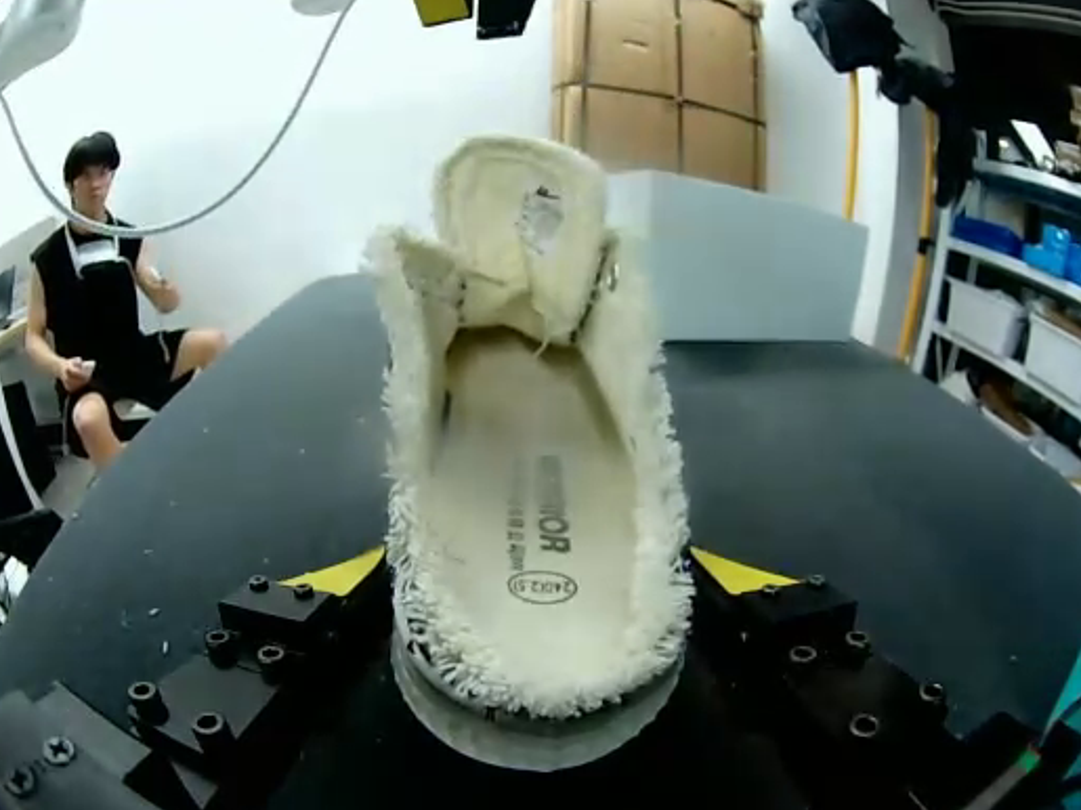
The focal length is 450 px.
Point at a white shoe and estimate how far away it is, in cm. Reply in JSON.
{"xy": [536, 496], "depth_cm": 13.4}
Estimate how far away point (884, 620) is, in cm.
10.7
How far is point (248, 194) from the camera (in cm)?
119.7
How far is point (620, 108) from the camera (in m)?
1.213
